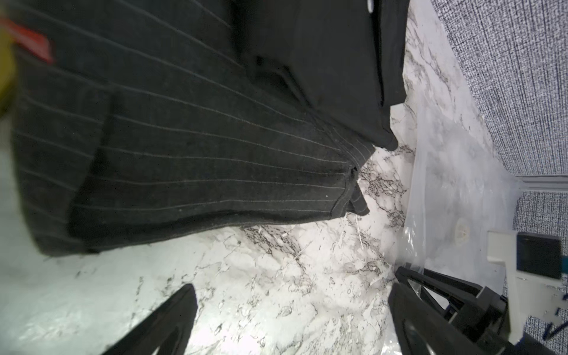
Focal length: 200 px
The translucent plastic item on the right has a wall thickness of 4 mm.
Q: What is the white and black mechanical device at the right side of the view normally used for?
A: It is normally used for gripping and moving objects.
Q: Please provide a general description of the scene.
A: Dark cloth items, one of them with thin pale stripes, lie on a pale surface with a marble pattern. A translucent plastic item and a white and black mechanical device are at the right, near a textured grey area. Parts of a blurry red and yellow object appear at the upper left.
Q: The spot at pixel (436, 160) is how far from the camera? Use a full sentence.
A: Measured from the camera, the spot at pixel (436, 160) is 12.9 inches away.
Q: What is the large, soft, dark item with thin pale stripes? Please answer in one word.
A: Fabric
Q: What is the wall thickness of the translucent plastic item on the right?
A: 4 mm
Q: Find out if the spot near (199, 138) is farther than 5 inches from the camera
A: No
